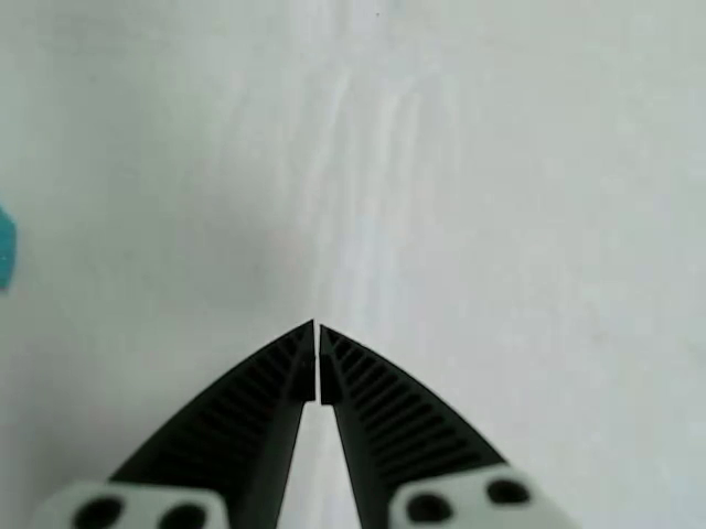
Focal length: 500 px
Q1. What's the depth of the point at (121, 460) in this frame?
(A) 7.2 inches
(B) 15.2 inches
A1. A

Q2. How far off is the point at (613, 207) from whoever took this picture?
(A) 3.5 inches
(B) 6.3 inches
A2. B

Q3. Less than 3 inches between the lens and the point at (566, 164)?
(A) No
(B) Yes
A3. A

Q4. Give the depth of the point at (563, 53) relative to the camera.
(A) 63.5 inches
(B) 29.5 inches
(C) 13.7 inches
(D) 6.4 inches
A4. D

